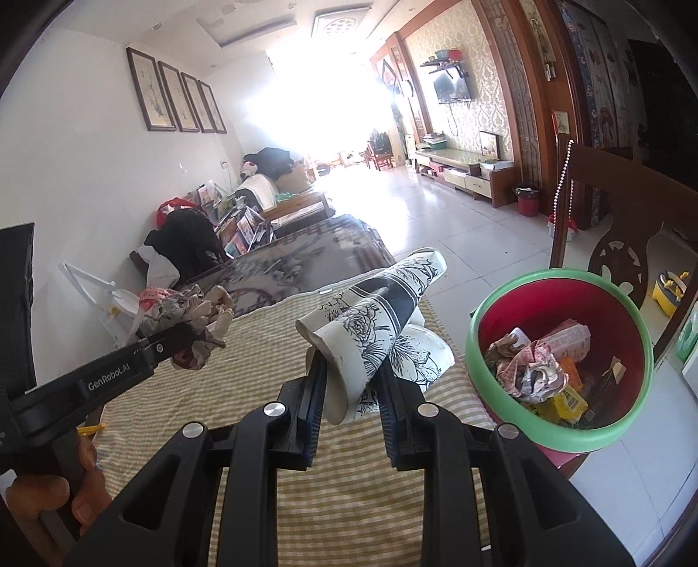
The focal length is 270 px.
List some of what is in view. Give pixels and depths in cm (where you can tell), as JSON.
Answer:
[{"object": "flattened paper cup", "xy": [375, 323], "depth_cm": 11.0}, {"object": "red bin", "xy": [620, 419]}]

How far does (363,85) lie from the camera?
4.16 m

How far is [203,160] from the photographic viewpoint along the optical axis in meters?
1.86

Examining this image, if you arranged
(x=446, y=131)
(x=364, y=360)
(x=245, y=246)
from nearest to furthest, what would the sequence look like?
(x=364, y=360)
(x=245, y=246)
(x=446, y=131)

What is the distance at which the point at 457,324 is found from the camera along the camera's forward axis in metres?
1.33

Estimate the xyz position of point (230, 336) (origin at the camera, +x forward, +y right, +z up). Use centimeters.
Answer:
(49.8, -23.9, -8.6)

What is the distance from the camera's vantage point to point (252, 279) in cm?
68.4

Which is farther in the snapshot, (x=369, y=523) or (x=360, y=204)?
(x=360, y=204)

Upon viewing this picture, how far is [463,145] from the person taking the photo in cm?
283.2

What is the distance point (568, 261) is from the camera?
1.36 meters

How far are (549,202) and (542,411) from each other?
237.4 cm

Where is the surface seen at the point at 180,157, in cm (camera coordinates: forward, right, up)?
(145.7, -120.7, 97.5)

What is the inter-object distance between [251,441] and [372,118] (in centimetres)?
565.3

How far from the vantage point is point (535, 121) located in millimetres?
1461

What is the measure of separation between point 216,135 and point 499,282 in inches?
119.26

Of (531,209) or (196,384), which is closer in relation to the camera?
(196,384)

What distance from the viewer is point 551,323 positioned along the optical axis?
31.7 cm

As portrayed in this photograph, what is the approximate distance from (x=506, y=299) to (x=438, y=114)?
386.2 centimetres
